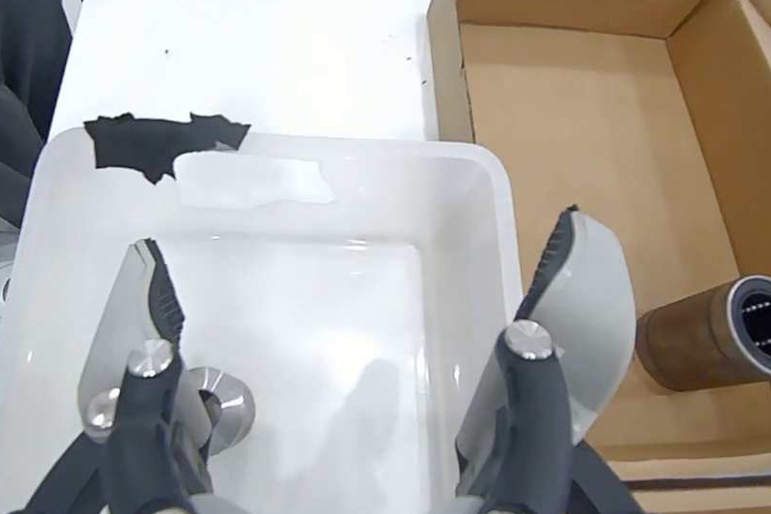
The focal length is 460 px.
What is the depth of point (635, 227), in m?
0.308
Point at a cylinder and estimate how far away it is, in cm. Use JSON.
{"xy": [742, 331], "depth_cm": 21.2}
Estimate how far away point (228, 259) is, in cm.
27.8
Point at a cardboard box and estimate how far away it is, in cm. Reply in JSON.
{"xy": [708, 116], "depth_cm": 33.0}
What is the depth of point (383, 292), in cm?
28.0
